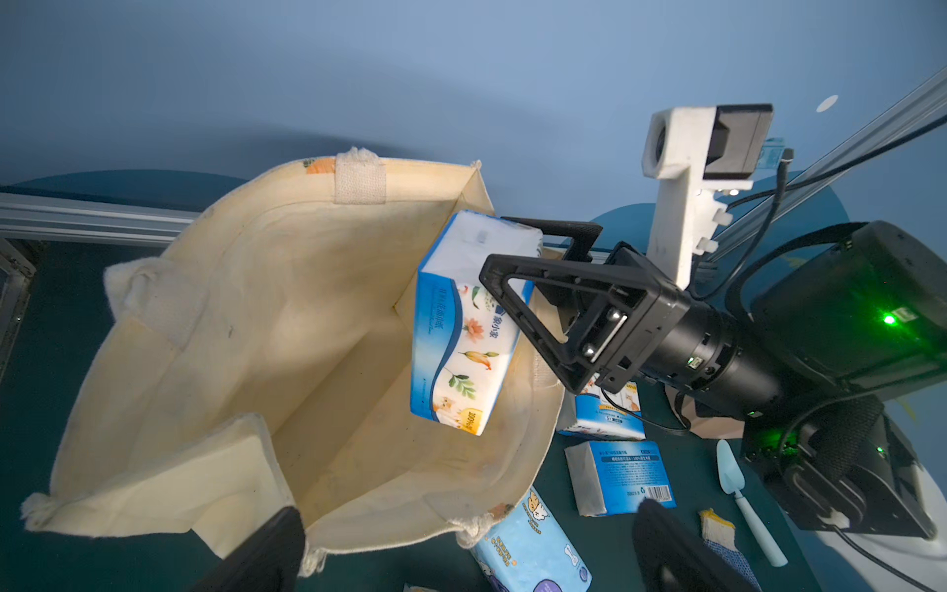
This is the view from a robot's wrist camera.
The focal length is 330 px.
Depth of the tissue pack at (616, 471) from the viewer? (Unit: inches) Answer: 18 in.
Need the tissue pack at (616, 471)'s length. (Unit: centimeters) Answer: 14 cm.
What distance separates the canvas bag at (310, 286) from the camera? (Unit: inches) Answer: 13 in.
